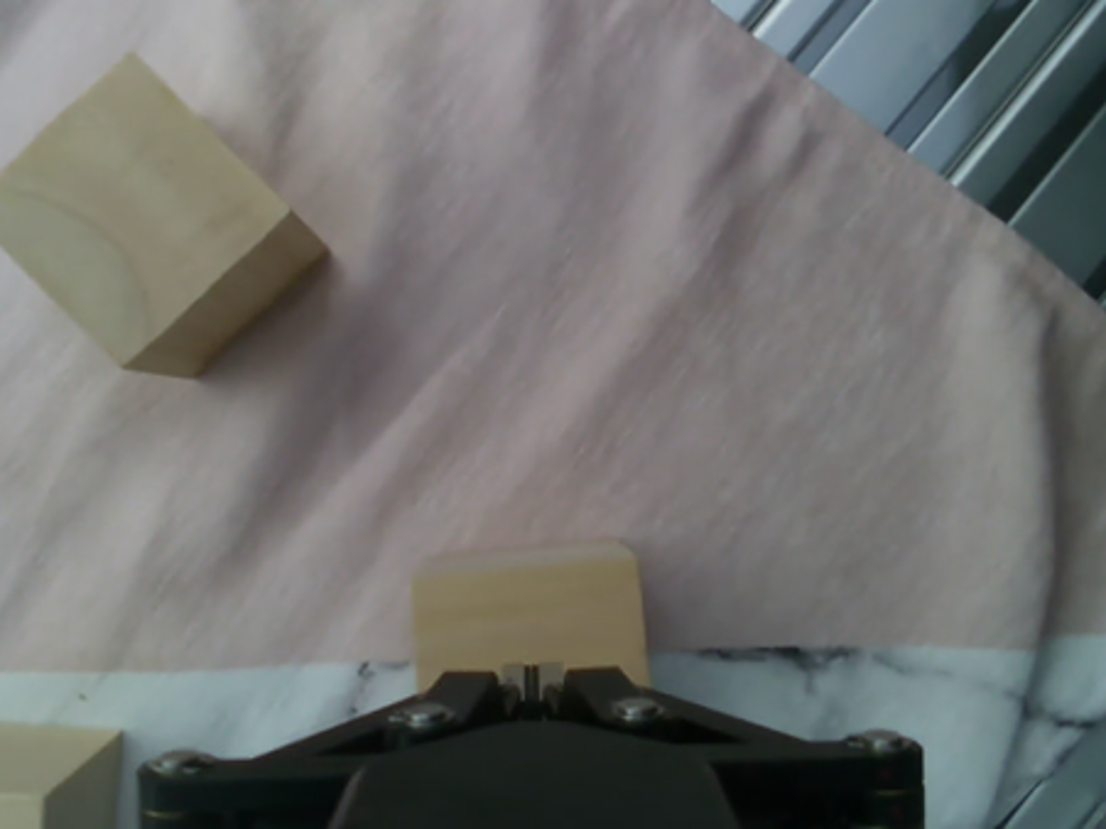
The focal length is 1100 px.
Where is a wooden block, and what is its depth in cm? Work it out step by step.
Location: (138, 219)
Opposite edges: (46, 128), (242, 324)
Apparent span = √((242 − 46)² + (324 − 128)²) = 277 px
True span ≈ 7.3 cm
Depth = focal length × true span ÷ apparent span = 1100 × 7.3 ÷ 277 = 29.0 cm
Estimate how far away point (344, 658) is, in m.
0.341
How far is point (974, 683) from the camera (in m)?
0.348
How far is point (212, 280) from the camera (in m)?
0.286
